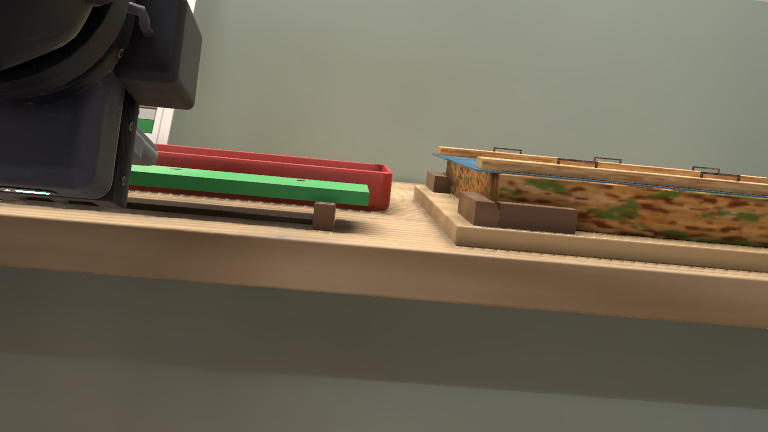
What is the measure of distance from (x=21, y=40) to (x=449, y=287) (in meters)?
0.252

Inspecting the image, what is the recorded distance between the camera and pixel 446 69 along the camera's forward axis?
81.6 centimetres

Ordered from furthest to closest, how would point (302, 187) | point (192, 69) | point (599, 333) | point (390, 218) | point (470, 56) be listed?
1. point (599, 333)
2. point (470, 56)
3. point (390, 218)
4. point (302, 187)
5. point (192, 69)

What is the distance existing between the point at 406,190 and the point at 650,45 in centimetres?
35.4

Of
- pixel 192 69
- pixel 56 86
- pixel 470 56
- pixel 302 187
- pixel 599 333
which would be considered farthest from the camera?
pixel 599 333

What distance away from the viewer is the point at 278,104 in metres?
0.812

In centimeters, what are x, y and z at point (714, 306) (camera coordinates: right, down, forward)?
(18.2, 5.0, 38.6)

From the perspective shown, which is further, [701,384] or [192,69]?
[701,384]

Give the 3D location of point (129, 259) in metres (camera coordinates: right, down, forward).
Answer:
(-0.133, 0.023, 0.366)

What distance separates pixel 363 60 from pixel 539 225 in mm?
463

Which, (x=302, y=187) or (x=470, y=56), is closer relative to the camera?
(x=302, y=187)

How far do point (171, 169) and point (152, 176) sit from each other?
3.2cm

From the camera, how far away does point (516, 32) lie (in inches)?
32.06

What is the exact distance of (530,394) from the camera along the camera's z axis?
0.873 m

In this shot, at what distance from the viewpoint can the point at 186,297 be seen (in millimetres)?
836

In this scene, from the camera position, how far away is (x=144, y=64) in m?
0.235

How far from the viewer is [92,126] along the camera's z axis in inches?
8.85

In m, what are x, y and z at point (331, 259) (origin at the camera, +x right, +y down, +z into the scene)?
(-0.028, 0.023, 0.372)

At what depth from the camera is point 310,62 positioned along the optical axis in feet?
2.648

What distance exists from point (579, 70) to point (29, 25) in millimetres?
736

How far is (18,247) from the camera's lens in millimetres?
363

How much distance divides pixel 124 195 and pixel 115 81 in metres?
0.045
